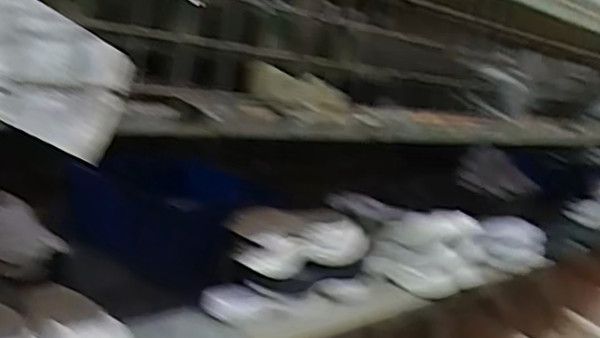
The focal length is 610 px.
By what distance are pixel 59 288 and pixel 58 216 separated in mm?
617

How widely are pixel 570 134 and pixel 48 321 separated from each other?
1437 mm

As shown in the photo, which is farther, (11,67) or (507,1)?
(507,1)

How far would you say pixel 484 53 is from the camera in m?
1.305

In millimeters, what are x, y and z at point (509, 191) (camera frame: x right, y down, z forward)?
(942, 100, 2725)

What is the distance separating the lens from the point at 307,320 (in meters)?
1.163

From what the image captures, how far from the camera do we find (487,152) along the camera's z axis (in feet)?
8.427

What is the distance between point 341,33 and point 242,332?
575 mm

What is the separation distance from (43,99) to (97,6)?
15.6 centimetres

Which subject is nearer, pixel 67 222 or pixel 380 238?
pixel 380 238

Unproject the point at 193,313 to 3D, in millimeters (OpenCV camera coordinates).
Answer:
(-193, 262, 1105)

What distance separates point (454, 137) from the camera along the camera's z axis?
1317 mm

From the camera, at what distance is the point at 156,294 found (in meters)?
1.223

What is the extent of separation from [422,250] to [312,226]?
29.8cm

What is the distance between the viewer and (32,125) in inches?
25.69

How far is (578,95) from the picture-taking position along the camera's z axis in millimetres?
1988

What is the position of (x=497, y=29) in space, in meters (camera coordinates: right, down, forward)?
(0.426, -0.299, 1.295)

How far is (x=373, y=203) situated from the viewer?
7.060ft

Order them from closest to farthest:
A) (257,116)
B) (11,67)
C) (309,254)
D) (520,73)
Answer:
1. (11,67)
2. (257,116)
3. (309,254)
4. (520,73)

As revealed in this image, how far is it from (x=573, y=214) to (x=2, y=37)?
2115 mm

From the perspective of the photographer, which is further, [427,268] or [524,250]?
[524,250]

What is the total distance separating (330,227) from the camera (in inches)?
47.73

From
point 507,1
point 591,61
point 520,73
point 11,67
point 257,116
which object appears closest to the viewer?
point 11,67
